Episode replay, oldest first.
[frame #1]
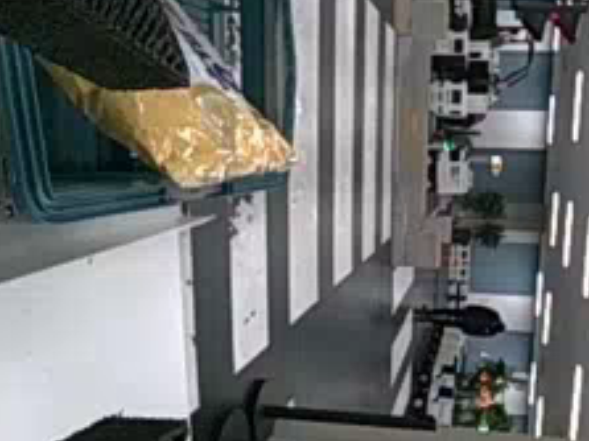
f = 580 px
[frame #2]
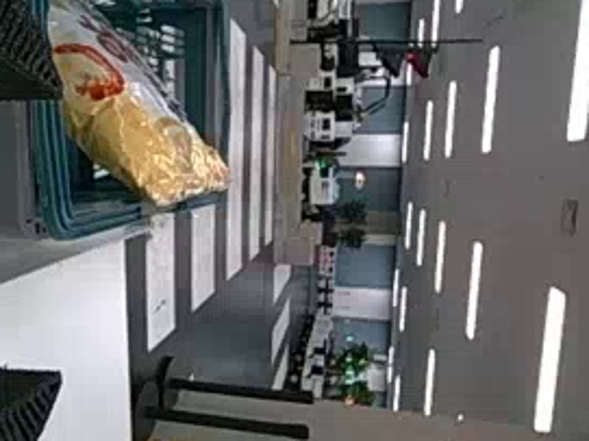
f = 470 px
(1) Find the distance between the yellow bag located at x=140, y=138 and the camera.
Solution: 0.29 metres
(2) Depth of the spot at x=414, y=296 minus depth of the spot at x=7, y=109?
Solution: 10.82 metres
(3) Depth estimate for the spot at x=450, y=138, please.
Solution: 8.27 metres
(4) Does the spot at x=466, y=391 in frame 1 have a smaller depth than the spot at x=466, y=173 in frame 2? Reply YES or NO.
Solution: NO
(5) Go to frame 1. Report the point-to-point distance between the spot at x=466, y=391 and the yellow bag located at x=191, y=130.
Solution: 10.53 metres
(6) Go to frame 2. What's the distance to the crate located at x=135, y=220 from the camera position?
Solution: 0.28 metres
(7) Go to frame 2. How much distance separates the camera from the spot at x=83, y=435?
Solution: 0.51 metres
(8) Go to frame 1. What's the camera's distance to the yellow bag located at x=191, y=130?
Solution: 0.34 metres
